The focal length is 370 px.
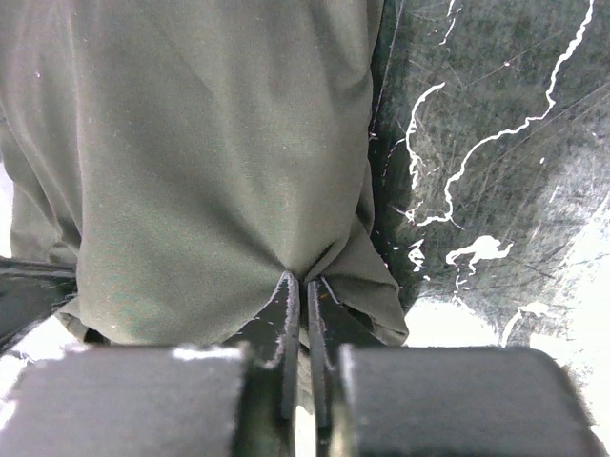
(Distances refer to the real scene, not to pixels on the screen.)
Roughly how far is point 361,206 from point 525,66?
0.074 metres

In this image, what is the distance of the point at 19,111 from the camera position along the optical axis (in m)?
0.176

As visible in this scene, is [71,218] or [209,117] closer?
[209,117]

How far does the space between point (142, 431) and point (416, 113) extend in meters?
0.140

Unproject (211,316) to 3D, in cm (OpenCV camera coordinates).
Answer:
(-4.0, 3.5, 15.4)

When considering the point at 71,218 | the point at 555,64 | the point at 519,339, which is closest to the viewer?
the point at 555,64

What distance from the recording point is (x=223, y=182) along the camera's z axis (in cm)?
14.4

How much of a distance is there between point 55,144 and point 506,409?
20.5cm

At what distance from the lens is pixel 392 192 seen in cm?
15.4

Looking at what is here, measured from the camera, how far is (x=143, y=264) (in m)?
0.152

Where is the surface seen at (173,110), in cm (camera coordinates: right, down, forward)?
(-5.1, -4.6, 14.1)

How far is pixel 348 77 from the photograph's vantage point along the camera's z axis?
13.4cm

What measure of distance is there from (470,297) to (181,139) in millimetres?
131

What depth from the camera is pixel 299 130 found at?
131 mm

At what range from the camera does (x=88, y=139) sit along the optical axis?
0.145 m

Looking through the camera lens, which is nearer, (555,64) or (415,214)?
(555,64)

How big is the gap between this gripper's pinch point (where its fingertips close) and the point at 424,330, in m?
0.059

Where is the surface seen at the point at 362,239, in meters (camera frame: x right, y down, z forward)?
(0.021, 0.003, 0.149)

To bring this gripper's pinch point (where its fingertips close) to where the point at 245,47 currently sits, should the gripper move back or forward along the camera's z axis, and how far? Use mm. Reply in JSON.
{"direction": "back", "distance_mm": 20}

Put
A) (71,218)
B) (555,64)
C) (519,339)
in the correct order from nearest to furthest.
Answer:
(555,64), (519,339), (71,218)

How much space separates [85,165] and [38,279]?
59 mm

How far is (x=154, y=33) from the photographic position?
13.5cm

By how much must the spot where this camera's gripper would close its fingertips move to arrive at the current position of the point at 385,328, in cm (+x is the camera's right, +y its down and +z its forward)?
(3.3, 2.0, 0.4)

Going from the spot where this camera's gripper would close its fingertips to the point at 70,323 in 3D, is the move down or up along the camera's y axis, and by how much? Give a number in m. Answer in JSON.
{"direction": "down", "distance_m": 0.043}

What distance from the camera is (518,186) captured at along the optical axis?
5.28 inches

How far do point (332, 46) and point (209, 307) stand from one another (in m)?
0.110

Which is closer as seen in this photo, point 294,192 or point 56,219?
point 294,192
